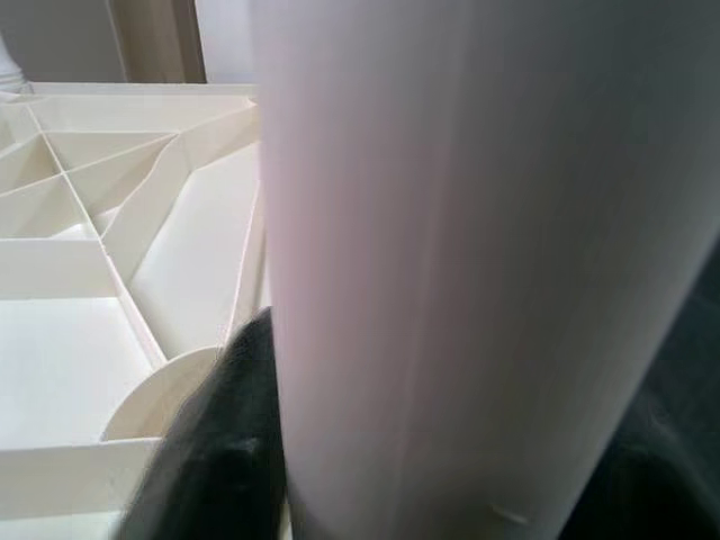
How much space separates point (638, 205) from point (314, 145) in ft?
0.108

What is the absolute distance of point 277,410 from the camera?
0.061 m

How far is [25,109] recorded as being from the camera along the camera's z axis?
387 millimetres

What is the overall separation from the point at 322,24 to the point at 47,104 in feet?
1.492

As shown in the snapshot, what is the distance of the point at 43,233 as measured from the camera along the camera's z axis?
0.829 feet

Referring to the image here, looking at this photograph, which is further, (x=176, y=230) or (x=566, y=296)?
(x=176, y=230)

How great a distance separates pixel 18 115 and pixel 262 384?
17.47 inches

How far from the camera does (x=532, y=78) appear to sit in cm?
3.9

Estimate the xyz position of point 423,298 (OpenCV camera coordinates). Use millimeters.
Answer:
(7, 4, 50)

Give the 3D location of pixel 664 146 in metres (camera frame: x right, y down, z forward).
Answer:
(0.028, -0.011, 0.042)

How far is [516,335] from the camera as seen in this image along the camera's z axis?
51 mm

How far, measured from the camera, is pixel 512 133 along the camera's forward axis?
41 millimetres

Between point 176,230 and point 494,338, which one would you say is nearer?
point 494,338

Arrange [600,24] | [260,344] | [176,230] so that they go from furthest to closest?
[176,230], [260,344], [600,24]

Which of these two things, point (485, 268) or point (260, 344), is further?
point (260, 344)

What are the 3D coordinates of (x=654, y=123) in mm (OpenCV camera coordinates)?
(26, -13, 40)

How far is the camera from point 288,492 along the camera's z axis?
63 millimetres

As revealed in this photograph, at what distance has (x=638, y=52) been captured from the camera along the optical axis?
37 mm

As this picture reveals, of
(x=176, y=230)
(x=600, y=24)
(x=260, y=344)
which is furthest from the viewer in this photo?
(x=176, y=230)

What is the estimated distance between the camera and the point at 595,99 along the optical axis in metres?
0.039
